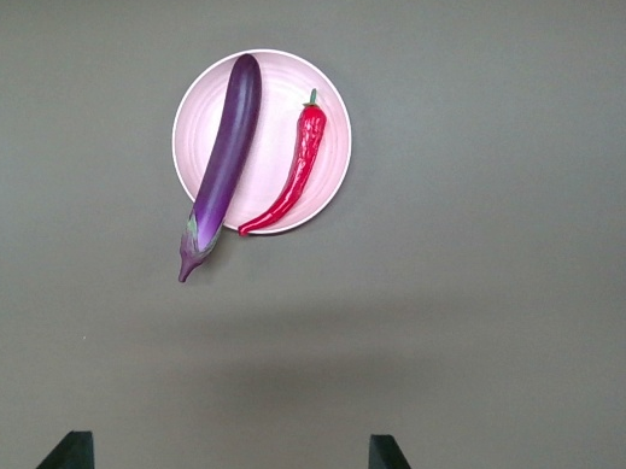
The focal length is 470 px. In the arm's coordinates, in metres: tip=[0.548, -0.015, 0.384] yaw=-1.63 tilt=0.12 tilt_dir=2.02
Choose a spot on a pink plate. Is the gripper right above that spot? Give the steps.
Pink plate: at (290, 77)
Spot straight below the gripper: (290, 270)
Gap right in the image ≈ 0.002 m
Gap up in the image ≈ 0.217 m
Image right, in the arm's axes = (cos(yaw), sin(yaw)) = (cos(-1.63), sin(-1.63)) = (-0.059, -0.998)
Image up, in the arm's axes = (-sin(yaw), cos(yaw)) = (0.998, -0.059)
Move = gap right * image right + gap up * image up = 0.002 * (-0.059, -0.998) + 0.217 * (0.998, -0.059) = (0.216, -0.015) m
Goal = tip + move = (0.548, -0.015) + (0.216, -0.015) = (0.764, -0.030) m
Length of the move = sqrt(0.216^2 + (-0.015)^2) = 0.217 m
Lined up (within 0.02 m)? 0.217 >= 0.02, so no
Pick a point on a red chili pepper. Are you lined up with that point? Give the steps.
Red chili pepper: at (311, 123)
Spot straight below the gripper: (290, 270)
Gap right in the image ≈ 0.026 m
Gap up in the image ≈ 0.162 m
Image right, in the arm's axes = (cos(yaw), sin(yaw)) = (cos(-1.63), sin(-1.63)) = (-0.059, -0.998)
Image up, in the arm's axes = (-sin(yaw), cos(yaw)) = (0.998, -0.059)
Move = gap right * image right + gap up * image up = 0.026 * (-0.059, -0.998) + 0.162 * (0.998, -0.059) = (0.160, -0.036) m
Goal = tip + move = (0.548, -0.015) + (0.160, -0.036) = (0.708, -0.051) m
Length of the move = sqrt(0.160^2 + (-0.036)^2) = 0.164 m
Lined up (within 0.02 m)? 0.164 >= 0.02, so no
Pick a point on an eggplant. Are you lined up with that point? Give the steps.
Eggplant: at (239, 119)
Spot straight below the gripper: (290, 270)
Gap right in the image ≈ -0.050 m
Gap up in the image ≈ 0.166 m
Image right, in the arm's axes = (cos(yaw), sin(yaw)) = (cos(-1.63), sin(-1.63)) = (-0.059, -0.998)
Image up, in the arm's axes = (-sin(yaw), cos(yaw)) = (0.998, -0.059)
Move = gap right * image right + gap up * image up = -0.050 * (-0.059, -0.998) + 0.166 * (0.998, -0.059) = (0.169, 0.040) m
Goal = tip + move = (0.548, -0.015) + (0.169, 0.040) = (0.717, 0.025) m
Length of the move = sqrt(0.169^2 + 0.040^2) = 0.174 m
Lined up (within 0.02 m)? 0.174 >= 0.02, so no
